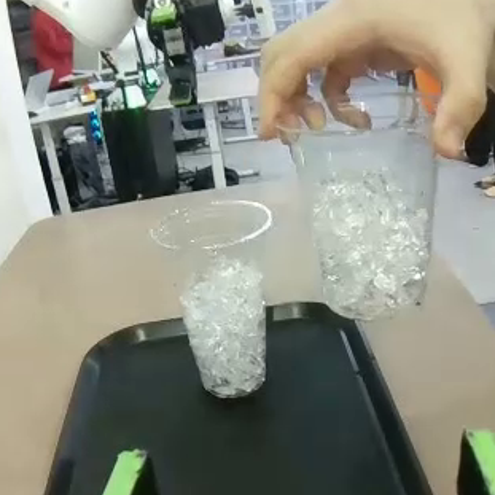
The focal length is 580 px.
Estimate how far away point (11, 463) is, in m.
0.425
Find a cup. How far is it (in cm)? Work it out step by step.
Position in the image: (215, 234)
Endpoints: (211, 201), (211, 392)
Size in the image = 392 − 201 = 191 px
True size ≈ 15.4 cm
Depth = focal length × true size ÷ size in the image = 580 × 15.4 ÷ 191 = 46.8 cm
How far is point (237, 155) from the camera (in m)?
4.486
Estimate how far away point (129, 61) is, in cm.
306.6
